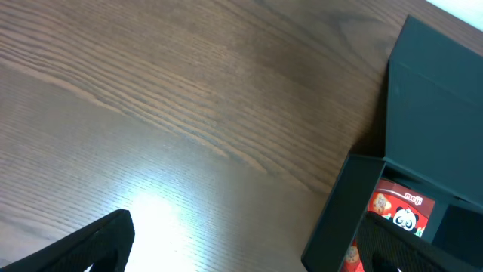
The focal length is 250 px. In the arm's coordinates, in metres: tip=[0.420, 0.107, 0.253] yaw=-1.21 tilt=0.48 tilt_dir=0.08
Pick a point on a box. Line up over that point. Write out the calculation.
Box: pixel (432, 161)
Going straight down, the gripper lands at: (216, 159)
Error right in the image ~ 0.281 m
Error up in the image ~ 0.004 m
Image right, in the arm's axes = (cos(yaw), sin(yaw)) = (cos(-1.21), sin(-1.21)) = (0.353, -0.936)
Image up, in the arm's axes = (-sin(yaw), cos(yaw)) = (0.936, 0.353)
Move = error right * image right + error up * image up = 0.281 * (0.353, -0.936) + 0.004 * (0.936, 0.353) = (0.103, -0.262) m
New position = tip + move = (0.420, 0.107) + (0.103, -0.262) = (0.523, -0.155) m
Length of the move = sqrt(0.103**2 + (-0.262)**2) = 0.282 m
Lined up already (within 0.02 m)? 0.282 >= 0.02, so no
